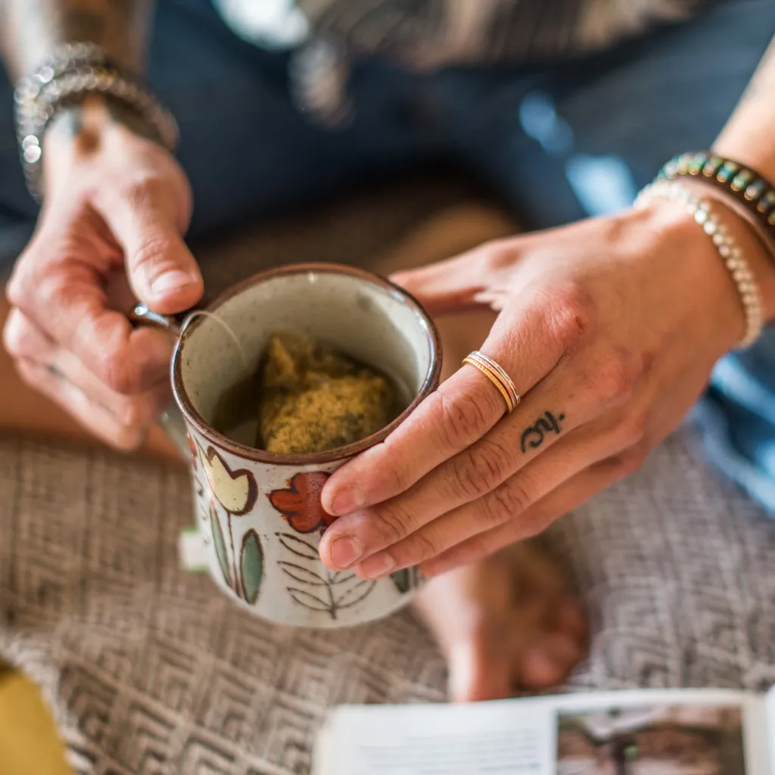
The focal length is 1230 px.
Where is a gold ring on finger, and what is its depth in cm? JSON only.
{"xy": [495, 378], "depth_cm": 36.3}
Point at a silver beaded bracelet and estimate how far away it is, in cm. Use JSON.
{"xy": [721, 247], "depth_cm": 43.0}
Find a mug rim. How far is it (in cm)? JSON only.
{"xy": [327, 452], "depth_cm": 34.9}
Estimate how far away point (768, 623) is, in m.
0.50
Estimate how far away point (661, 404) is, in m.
0.42
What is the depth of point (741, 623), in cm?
49.9
